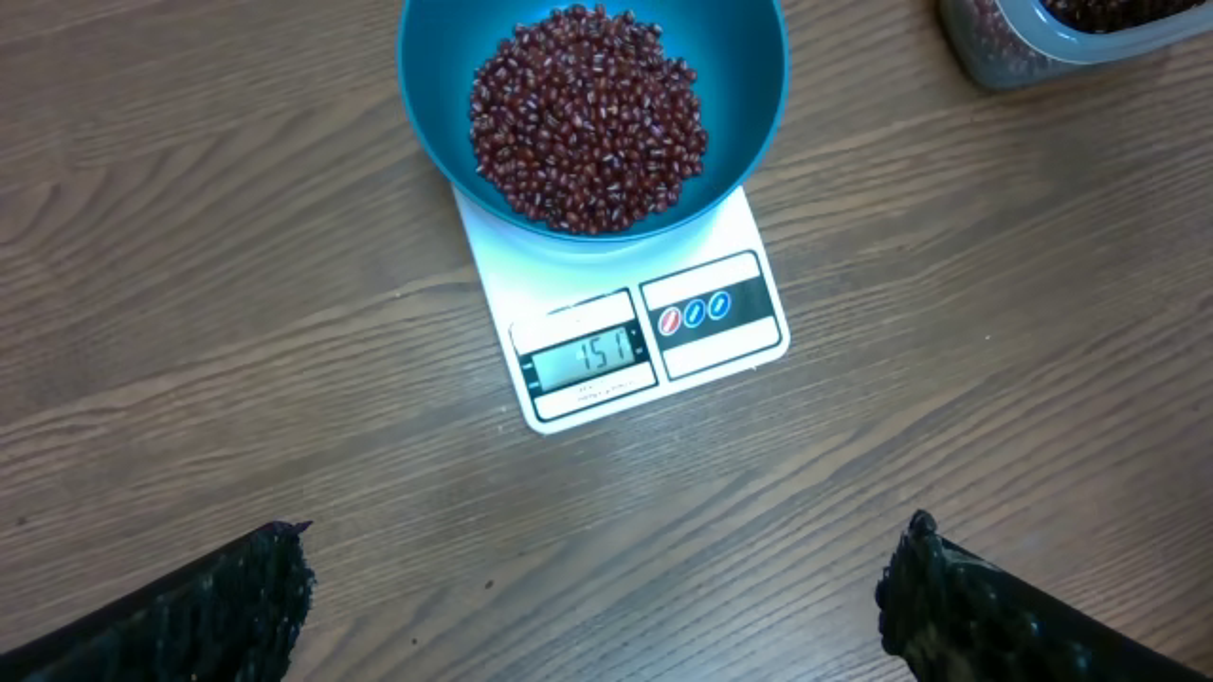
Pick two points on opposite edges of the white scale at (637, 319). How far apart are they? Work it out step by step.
True size: about 15.2 cm
Edge pixels: (493, 315), (758, 234)
Size in the image = sqrt((758 - 493)^2 + (315 - 234)^2) = 277 px
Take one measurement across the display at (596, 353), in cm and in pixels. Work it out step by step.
True size: about 5.3 cm
Edge pixels: (537, 373), (631, 343)
Size in the image = sqrt((631 - 537)^2 + (373 - 343)^2) = 99 px
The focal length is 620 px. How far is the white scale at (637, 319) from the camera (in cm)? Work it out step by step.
Depth = focal length * true size / size in the image = 620 * 15.2 / 277 = 34.0 cm
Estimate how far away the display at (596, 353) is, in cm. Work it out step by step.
Depth = focal length * true size / size in the image = 620 * 5.3 / 99 = 33.2 cm
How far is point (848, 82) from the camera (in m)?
0.38
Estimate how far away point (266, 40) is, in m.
0.36
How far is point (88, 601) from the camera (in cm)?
32.0
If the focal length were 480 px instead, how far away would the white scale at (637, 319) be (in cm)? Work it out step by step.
Depth = focal length * true size / size in the image = 480 * 15.2 / 277 = 26.3 cm
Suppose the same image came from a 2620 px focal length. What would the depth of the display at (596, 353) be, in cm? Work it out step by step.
Depth = focal length * true size / size in the image = 2620 * 5.3 / 99 = 140.3 cm
